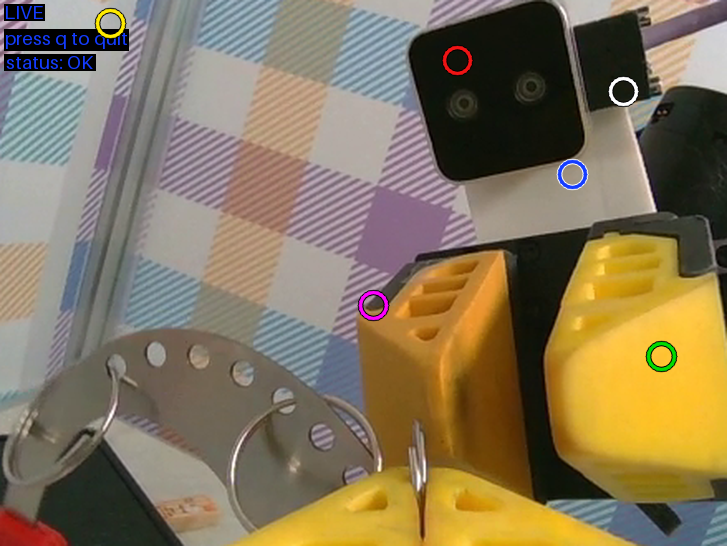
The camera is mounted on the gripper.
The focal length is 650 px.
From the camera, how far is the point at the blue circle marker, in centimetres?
17.2 centimeters

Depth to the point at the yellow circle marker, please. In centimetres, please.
71.5 centimeters

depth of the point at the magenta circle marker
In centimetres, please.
13.6 centimeters

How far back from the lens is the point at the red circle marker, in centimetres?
16.2 centimeters

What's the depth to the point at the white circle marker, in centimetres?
16.1 centimeters

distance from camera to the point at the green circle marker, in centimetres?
9.5 centimeters

